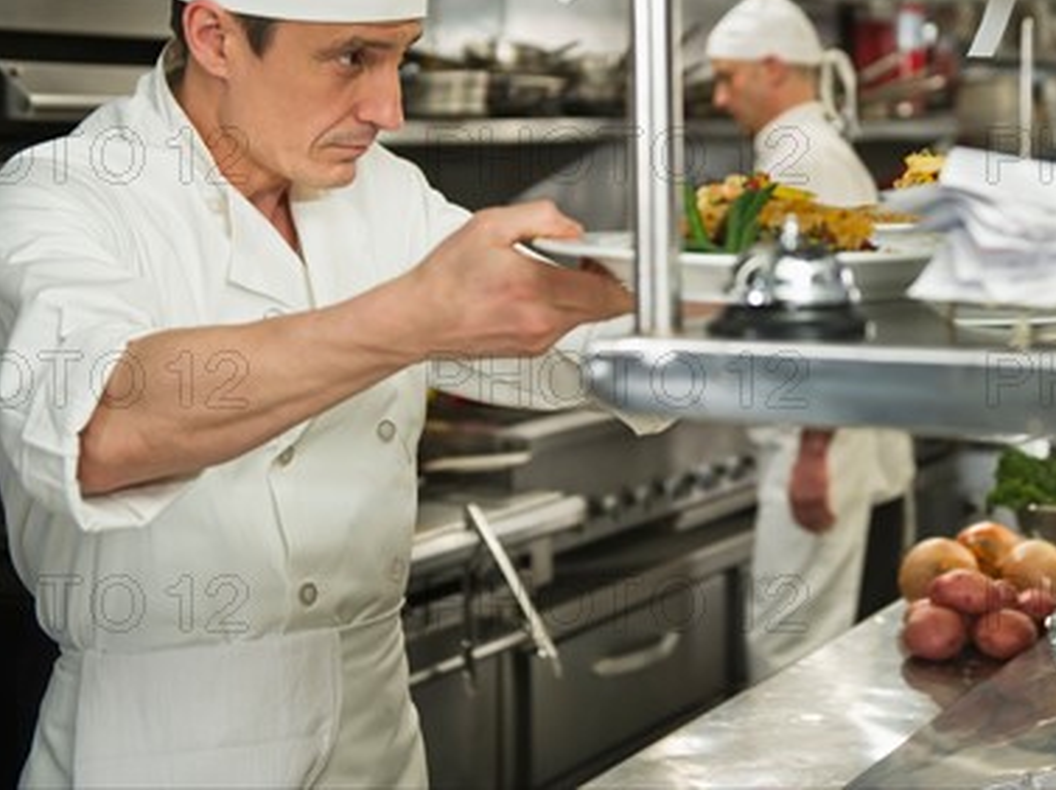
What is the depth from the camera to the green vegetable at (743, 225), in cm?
151.6
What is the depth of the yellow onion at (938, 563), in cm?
327.1
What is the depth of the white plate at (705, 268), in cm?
142.1
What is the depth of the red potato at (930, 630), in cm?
304.7
